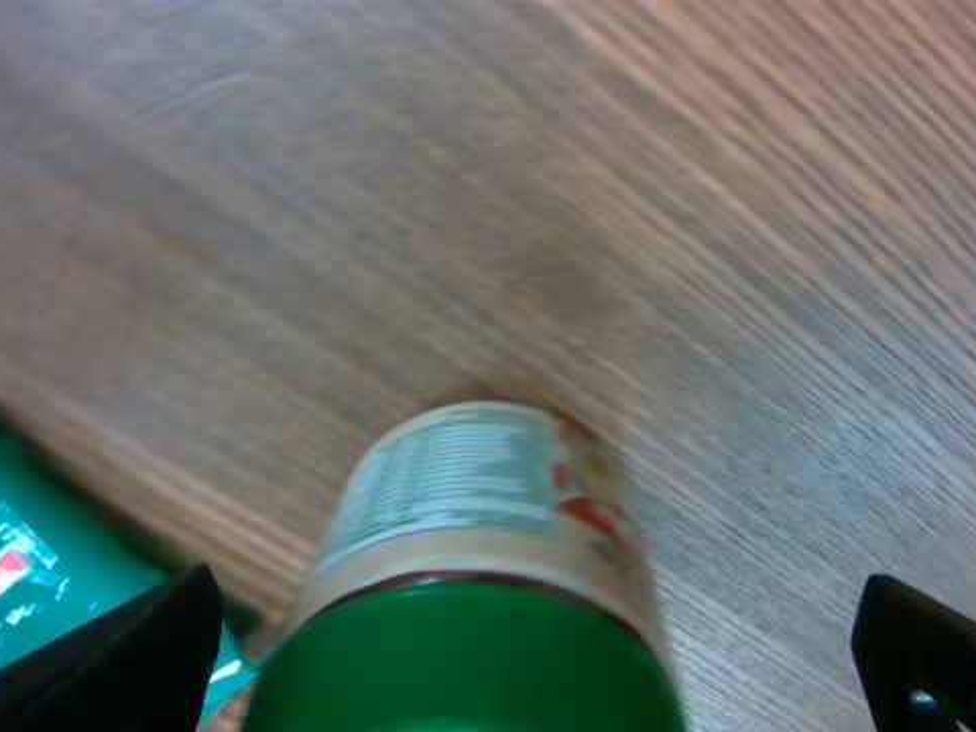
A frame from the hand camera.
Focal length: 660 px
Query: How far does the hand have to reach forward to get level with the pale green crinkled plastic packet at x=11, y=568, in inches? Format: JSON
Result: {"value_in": 1.6}
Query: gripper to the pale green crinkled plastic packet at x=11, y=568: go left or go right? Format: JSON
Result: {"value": "left"}
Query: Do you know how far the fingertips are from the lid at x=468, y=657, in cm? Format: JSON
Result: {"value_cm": 1.8}
